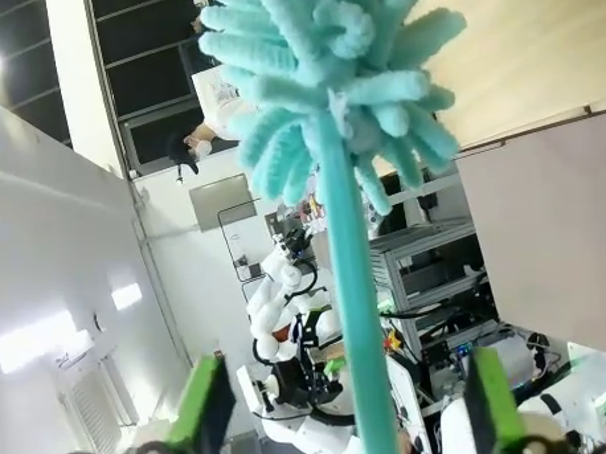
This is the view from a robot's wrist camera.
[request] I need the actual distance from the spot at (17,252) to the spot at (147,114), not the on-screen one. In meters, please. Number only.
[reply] 3.45
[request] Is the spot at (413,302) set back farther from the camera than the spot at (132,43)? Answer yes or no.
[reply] no
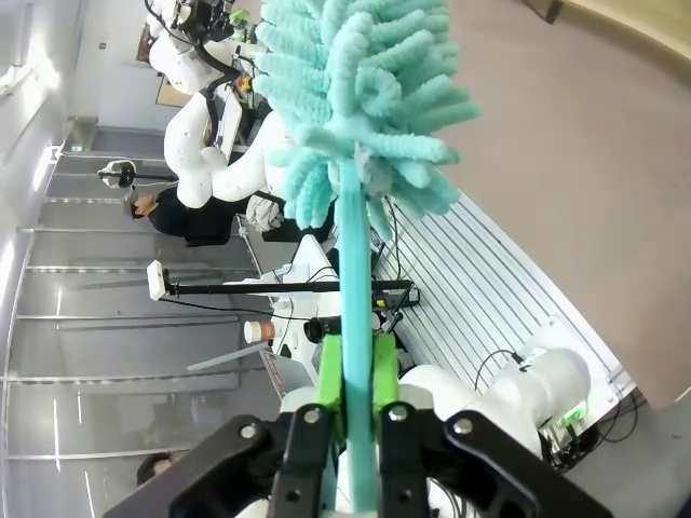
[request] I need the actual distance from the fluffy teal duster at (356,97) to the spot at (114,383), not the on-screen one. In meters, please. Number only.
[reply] 3.28
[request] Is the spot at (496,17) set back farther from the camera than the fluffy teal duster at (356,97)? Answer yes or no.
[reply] yes
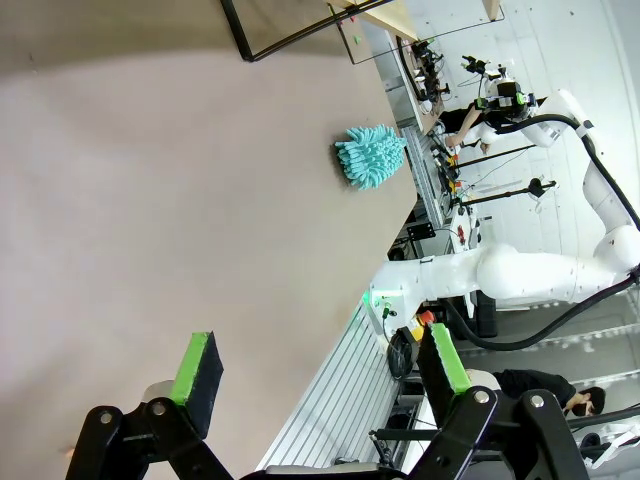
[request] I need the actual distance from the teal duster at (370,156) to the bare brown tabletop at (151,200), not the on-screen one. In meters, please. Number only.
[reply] 0.40
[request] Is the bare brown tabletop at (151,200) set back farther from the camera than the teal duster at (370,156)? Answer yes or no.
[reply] no
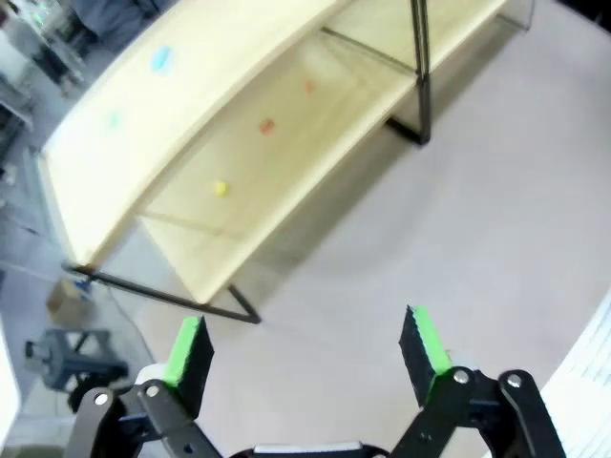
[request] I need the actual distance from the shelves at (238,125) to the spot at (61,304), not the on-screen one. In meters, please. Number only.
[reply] 1.86
